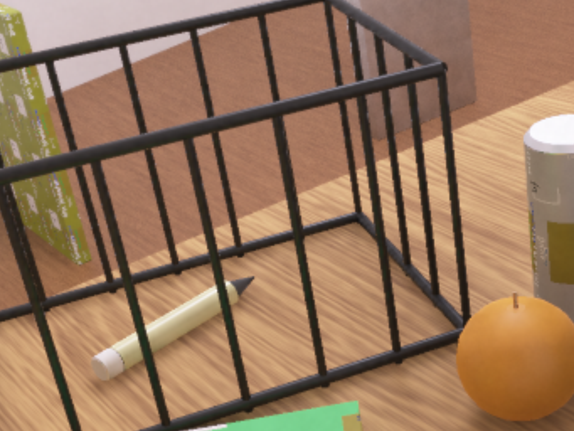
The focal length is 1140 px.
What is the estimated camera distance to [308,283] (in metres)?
0.66

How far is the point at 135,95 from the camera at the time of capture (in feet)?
2.65

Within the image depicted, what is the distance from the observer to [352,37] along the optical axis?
0.78 meters

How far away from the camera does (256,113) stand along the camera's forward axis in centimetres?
61.5

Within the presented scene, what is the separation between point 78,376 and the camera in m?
0.76

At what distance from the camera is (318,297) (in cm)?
79.9

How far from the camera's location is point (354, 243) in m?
0.86

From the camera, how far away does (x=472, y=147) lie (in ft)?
3.27
